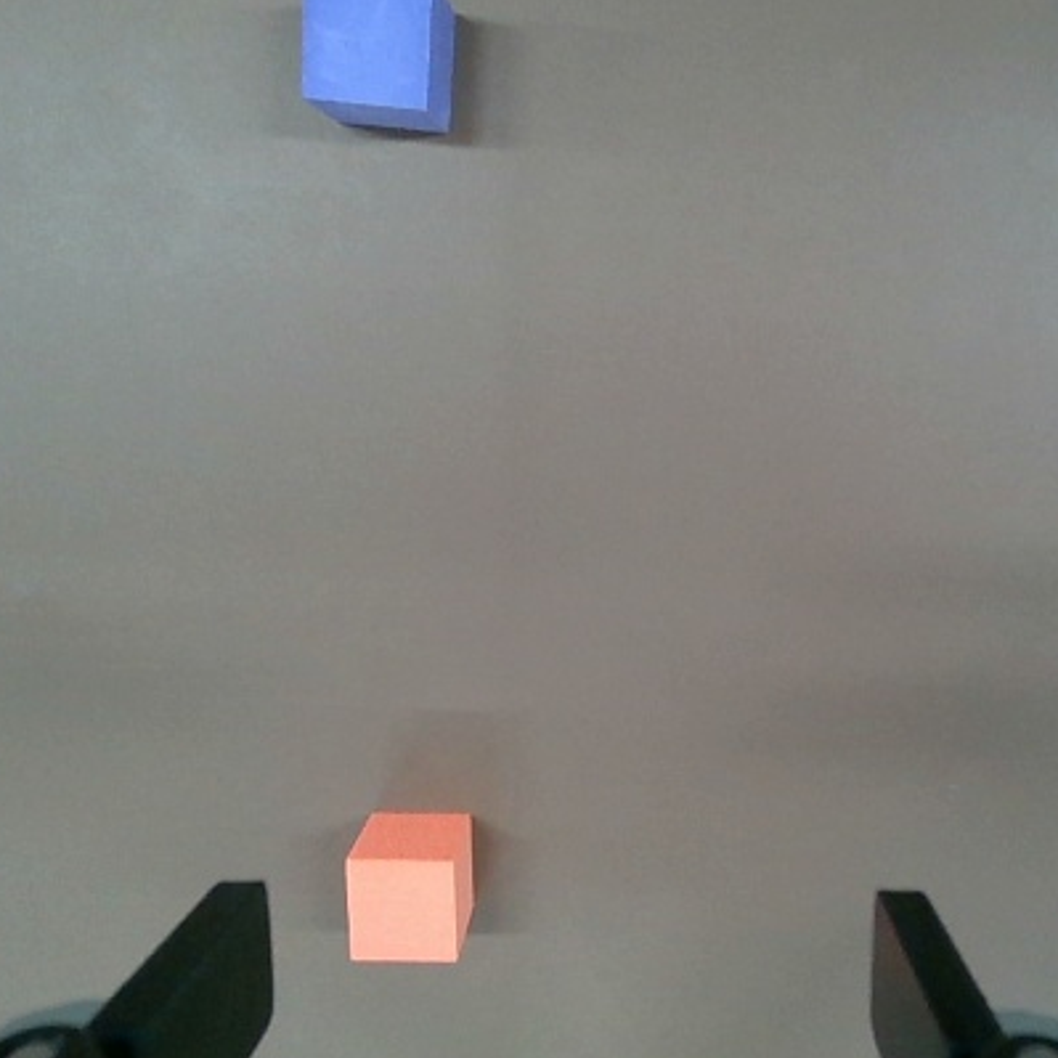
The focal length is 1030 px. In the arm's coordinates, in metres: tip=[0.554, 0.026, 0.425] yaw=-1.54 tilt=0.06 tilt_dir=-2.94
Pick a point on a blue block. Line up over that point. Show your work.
Blue block: at (380, 25)
Spot straight below the gripper: (613, 505)
Gap right in the picture ~ -0.103 m
Gap up in the picture ~ 0.237 m
Picture right, in the arm's axes = (cos(yaw), sin(yaw)) = (cos(-1.54), sin(-1.54)) = (0.031, -1.000)
Picture up, in the arm's axes = (-sin(yaw), cos(yaw)) = (1.000, 0.031)
Move = gap right * picture right + gap up * picture up = -0.103 * (0.031, -1.000) + 0.237 * (1.000, 0.031) = (0.234, 0.110) m
Target = tip + move = (0.554, 0.026) + (0.234, 0.110) = (0.788, 0.136) m
Distance to move = sqrt(0.234**2 + 0.110**2) = 0.259 m
Lined up before moving (within 0.02 m)? 0.259 >= 0.02, so no
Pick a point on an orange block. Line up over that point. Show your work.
Orange block: at (409, 863)
Spot straight below the gripper: (613, 505)
Gap right in the picture ~ -0.116 m
Gap up in the picture ~ -0.190 m
Picture right, in the arm's axes = (cos(yaw), sin(yaw)) = (cos(-1.54), sin(-1.54)) = (0.031, -1.000)
Picture up, in the arm's axes = (-sin(yaw), cos(yaw)) = (1.000, 0.031)
Move = gap right * picture right + gap up * picture up = -0.116 * (0.031, -1.000) + (-0.190) * (1.000, 0.031) = (-0.194, 0.110) m
Target = tip + move = (0.554, 0.026) + (-0.194, 0.110) = (0.360, 0.136) m
Distance to move = sqrt((-0.194)**2 + 0.110**2) = 0.223 m
Lined up before moving (within 0.02 m)? 0.223 >= 0.02, so no
